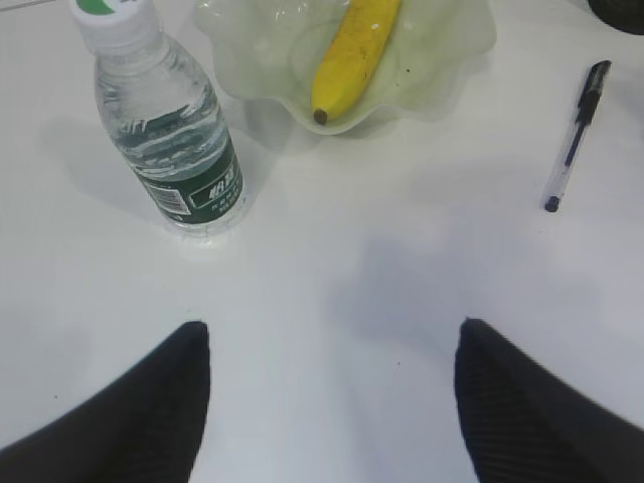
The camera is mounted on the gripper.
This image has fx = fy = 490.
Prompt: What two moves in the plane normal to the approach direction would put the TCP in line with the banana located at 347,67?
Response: right 1.4 centimeters; up 5.0 centimeters

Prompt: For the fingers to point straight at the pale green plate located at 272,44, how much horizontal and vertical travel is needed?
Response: left 4.7 centimeters; up 6.4 centimeters

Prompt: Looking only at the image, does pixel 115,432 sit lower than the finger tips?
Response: yes

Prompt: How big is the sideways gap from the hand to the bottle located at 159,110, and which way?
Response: left 8.0 centimeters

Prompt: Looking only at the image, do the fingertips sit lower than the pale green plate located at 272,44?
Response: yes

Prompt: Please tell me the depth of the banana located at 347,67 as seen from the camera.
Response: 36.1 centimeters

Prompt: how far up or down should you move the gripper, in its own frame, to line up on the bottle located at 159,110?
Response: up 3.9 centimeters

